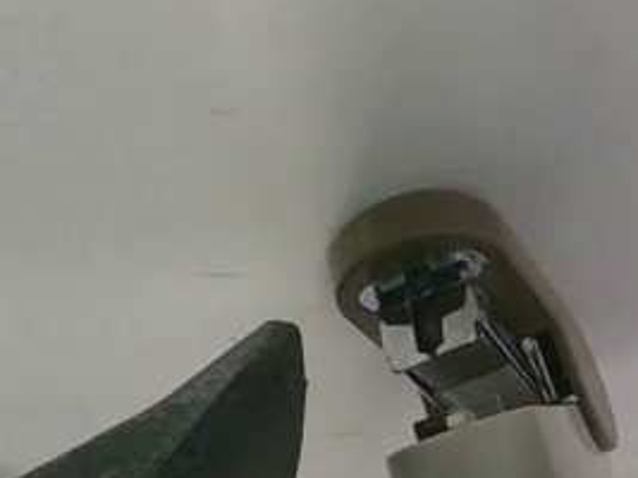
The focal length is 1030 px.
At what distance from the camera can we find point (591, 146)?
14.6 centimetres

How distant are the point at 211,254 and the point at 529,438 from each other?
2.16 inches

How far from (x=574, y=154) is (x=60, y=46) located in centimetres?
7.1

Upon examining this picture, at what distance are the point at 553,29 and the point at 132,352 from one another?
0.09 m

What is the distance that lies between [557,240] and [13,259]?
8.1 centimetres

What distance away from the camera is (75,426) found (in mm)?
189

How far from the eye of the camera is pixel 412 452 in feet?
0.42

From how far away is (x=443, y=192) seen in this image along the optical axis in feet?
0.48

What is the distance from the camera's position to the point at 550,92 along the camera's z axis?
0.14 metres

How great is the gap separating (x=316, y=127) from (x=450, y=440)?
0.142 ft

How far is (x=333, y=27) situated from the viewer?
0.12 meters

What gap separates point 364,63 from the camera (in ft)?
0.41

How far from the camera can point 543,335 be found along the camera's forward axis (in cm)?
15.3

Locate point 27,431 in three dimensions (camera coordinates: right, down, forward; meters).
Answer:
(-0.048, 0.033, 0.187)

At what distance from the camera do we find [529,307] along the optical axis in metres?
0.15

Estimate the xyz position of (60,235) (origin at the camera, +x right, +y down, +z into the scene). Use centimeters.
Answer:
(-3.4, -0.1, 14.6)

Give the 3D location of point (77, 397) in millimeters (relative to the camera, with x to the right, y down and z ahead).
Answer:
(-39, 26, 181)
